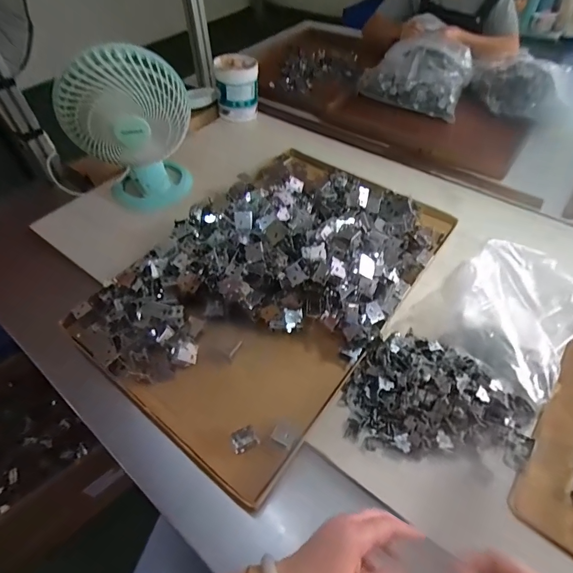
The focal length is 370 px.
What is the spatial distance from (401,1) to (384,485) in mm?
1640

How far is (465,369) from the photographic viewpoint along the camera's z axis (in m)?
0.536

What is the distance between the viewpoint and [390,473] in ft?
1.613

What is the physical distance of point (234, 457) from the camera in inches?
19.60

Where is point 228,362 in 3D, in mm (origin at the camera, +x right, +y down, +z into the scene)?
(-90, 117, 568)

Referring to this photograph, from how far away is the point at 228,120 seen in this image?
3.843ft

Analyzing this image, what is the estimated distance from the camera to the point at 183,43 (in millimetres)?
1226

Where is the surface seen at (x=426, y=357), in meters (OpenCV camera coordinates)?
(0.209, 0.106, 0.550)

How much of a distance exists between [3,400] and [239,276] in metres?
0.975

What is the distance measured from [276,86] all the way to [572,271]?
103.5cm

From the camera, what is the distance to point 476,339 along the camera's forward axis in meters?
0.547

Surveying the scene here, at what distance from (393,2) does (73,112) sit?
1.323m

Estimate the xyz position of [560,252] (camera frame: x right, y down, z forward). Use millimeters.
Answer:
(540, -67, 726)

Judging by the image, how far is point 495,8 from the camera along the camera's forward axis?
4.314ft

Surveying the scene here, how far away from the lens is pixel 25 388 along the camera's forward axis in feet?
3.664

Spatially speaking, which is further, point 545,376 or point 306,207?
point 306,207

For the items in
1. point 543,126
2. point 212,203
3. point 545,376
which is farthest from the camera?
point 543,126

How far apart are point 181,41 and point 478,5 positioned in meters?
1.071

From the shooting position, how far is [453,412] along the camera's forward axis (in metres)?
0.506

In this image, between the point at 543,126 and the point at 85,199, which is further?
the point at 543,126

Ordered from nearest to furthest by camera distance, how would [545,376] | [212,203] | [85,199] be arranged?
[545,376] → [212,203] → [85,199]

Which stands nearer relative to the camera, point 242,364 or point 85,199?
point 242,364

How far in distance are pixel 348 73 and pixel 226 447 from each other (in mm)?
1276
